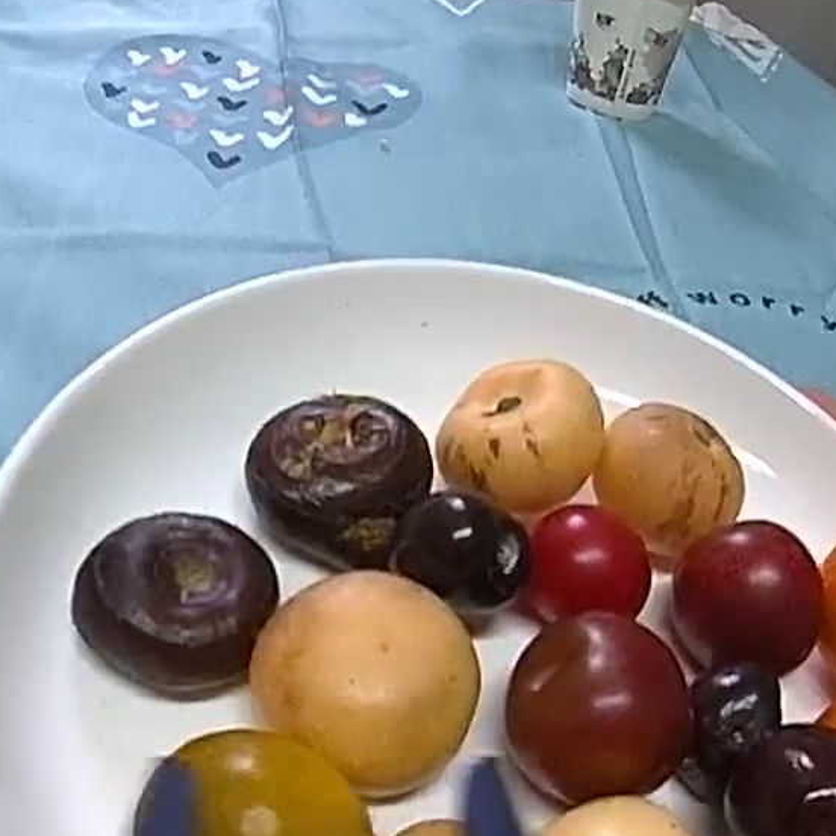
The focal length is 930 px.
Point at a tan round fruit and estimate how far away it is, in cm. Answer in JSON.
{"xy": [362, 665], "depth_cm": 17.4}
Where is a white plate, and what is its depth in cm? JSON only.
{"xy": [50, 747], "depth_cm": 17.6}
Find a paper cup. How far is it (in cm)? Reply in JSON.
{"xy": [630, 9], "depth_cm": 41.3}
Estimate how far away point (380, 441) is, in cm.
21.9
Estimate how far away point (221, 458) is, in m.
0.236
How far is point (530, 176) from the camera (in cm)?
39.0
